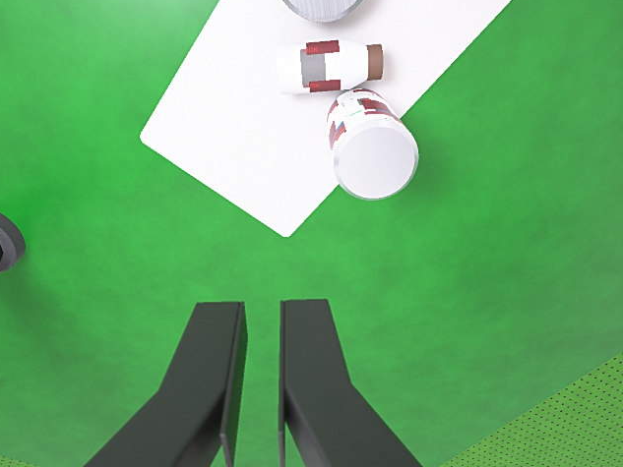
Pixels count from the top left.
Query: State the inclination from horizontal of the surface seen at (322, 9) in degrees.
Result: 0 deg
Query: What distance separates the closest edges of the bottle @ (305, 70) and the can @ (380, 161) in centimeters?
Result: 0.5 centimeters
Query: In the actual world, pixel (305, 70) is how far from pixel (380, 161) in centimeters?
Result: 11.2 centimeters
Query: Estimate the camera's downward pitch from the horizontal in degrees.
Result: 58 deg
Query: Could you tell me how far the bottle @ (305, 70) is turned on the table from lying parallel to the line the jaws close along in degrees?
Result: 5 deg
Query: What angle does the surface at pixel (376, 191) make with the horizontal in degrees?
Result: 0 deg
